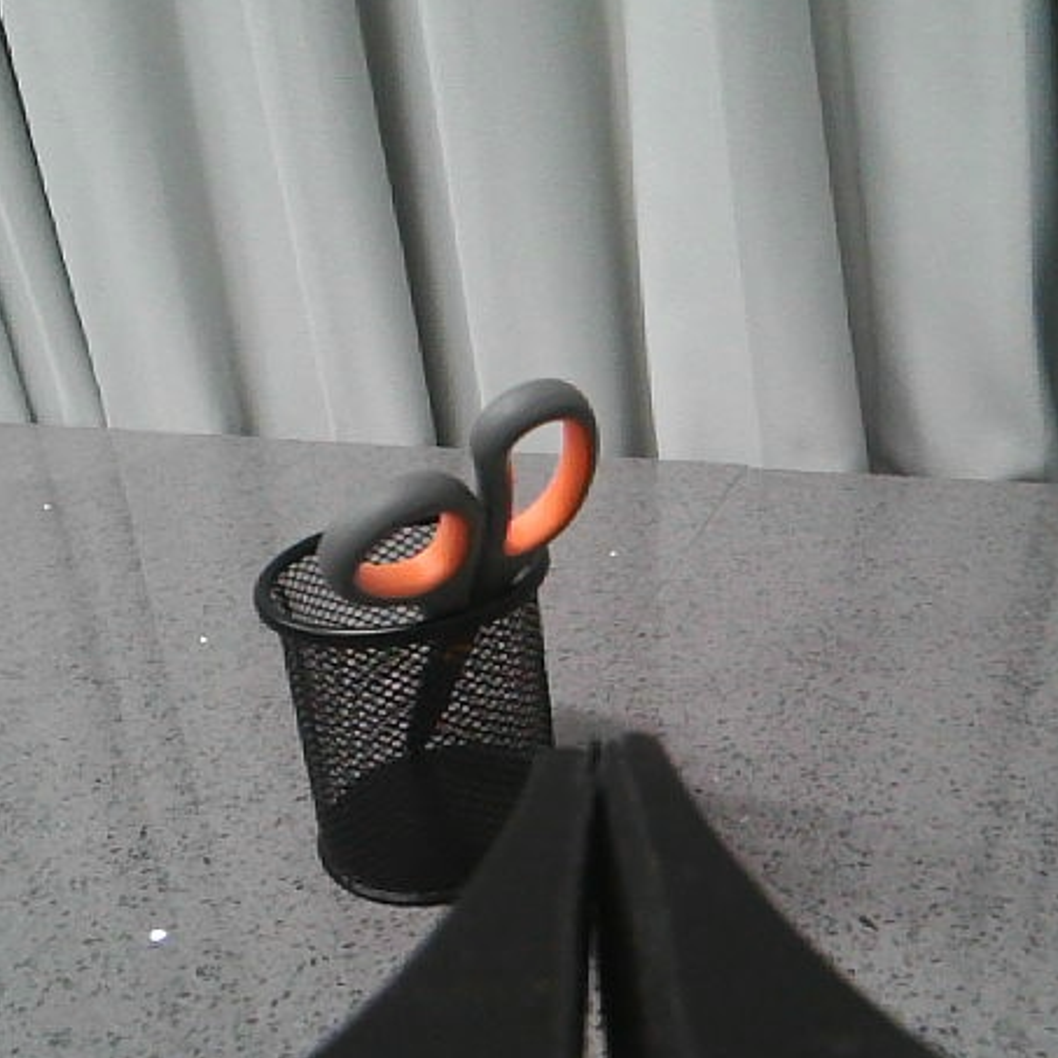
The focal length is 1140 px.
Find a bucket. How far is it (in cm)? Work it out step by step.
Position in the image: (419, 722)
Opposite edges: (298, 721), (550, 714)
Span in the image = sqrt((550 - 298)**2 + (721 - 714)**2) = 252 px
Physical span ~ 7.7 cm
Distance from the camera = focal length * physical span / span in the image = 1140 * 7.7 / 252 = 34.8 cm
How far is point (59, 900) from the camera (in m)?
0.367
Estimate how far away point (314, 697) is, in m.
0.329
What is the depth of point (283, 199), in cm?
71.6
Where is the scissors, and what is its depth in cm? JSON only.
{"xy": [477, 498], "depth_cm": 28.8}
